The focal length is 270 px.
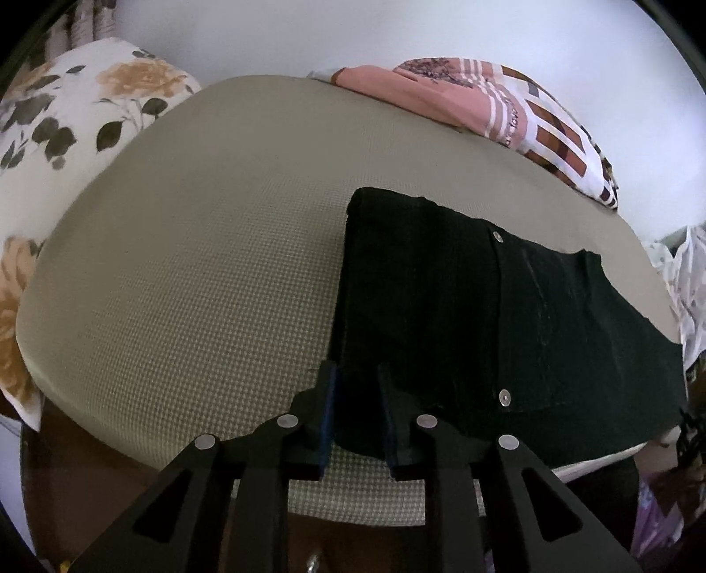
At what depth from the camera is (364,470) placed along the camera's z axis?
4.93 inches

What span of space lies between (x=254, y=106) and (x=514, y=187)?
1.262 ft

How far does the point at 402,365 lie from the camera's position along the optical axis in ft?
0.406

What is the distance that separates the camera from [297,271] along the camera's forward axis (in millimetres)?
179

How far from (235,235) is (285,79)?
0.425 meters

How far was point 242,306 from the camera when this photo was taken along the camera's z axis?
0.159 metres

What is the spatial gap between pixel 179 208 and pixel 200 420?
170 millimetres

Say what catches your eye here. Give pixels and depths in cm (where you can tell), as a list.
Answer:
- floral pillow (57, 132)
- beige woven cushion (198, 273): 16.4 cm

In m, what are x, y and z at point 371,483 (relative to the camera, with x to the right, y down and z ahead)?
(0.010, 0.099, 0.122)

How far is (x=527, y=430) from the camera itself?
0.118 meters

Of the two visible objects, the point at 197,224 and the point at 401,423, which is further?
the point at 197,224

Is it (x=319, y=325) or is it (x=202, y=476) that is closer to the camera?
(x=202, y=476)

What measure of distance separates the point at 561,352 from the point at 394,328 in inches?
5.29

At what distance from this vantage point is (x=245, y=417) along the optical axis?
12.9cm

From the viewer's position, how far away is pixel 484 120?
0.334 m

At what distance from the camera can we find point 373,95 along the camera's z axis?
37.8cm

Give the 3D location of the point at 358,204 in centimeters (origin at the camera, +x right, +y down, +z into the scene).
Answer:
(0.3, -5.8, 16.1)

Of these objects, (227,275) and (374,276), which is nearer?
(374,276)
